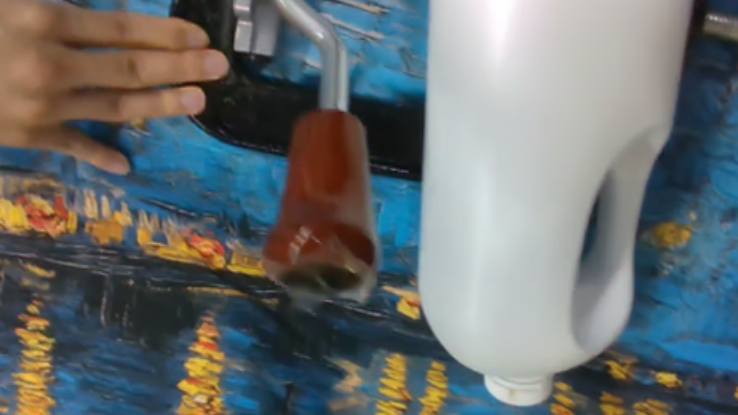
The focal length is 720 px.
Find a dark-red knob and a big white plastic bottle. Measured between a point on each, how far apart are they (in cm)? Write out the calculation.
Dark-red knob: pixel (321, 203), depth ≈ 24.6 cm
Big white plastic bottle: pixel (540, 157), depth ≈ 33.5 cm
Difference across the image ≈ 9.9 cm
Depth difference = 33.5 − 24.6 = 8.9 cm
Straight-line distance = √(difference across the image² + depth difference²) = √(9.9² + 8.9²) = 13.3 cm
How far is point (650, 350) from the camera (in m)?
0.48
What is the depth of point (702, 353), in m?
0.48
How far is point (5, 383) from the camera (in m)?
0.48
